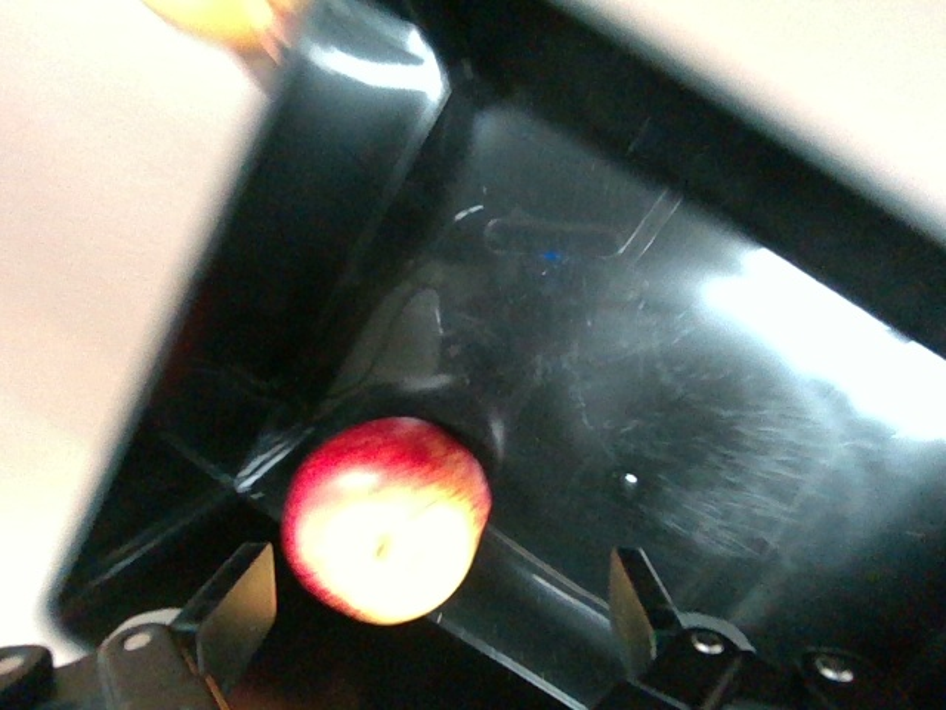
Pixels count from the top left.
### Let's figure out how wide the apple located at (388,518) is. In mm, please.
75 mm.

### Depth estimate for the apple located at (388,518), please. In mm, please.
202 mm.

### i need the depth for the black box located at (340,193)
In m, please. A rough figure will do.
0.21 m.

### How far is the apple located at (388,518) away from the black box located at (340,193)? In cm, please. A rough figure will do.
12 cm.

